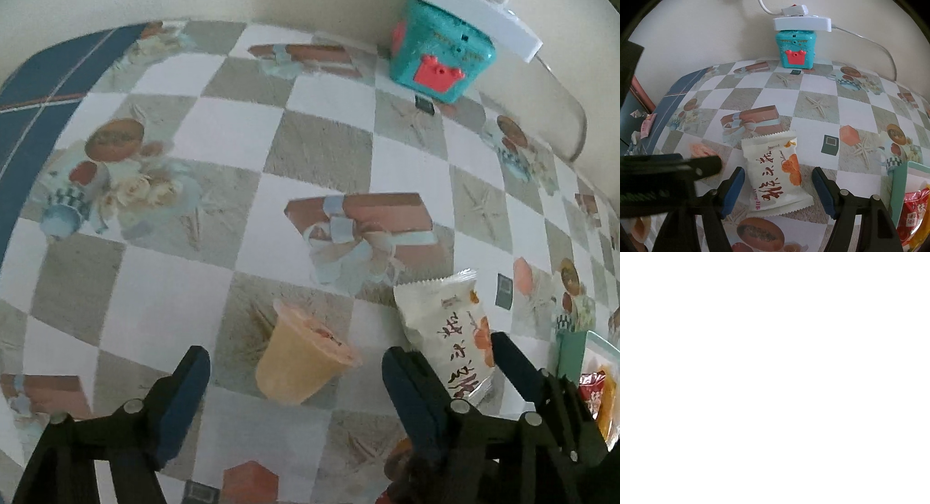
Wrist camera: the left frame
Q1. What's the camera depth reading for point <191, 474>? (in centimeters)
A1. ~10.2 cm.

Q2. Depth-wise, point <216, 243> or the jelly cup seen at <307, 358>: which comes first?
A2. The jelly cup seen at <307, 358>.

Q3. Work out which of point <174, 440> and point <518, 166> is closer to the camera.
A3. Point <174, 440>.

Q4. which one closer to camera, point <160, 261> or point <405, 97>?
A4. Point <160, 261>.

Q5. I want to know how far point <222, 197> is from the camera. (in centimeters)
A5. ~15.2 cm.

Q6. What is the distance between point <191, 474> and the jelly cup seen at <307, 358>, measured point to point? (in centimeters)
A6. ~9.6 cm.

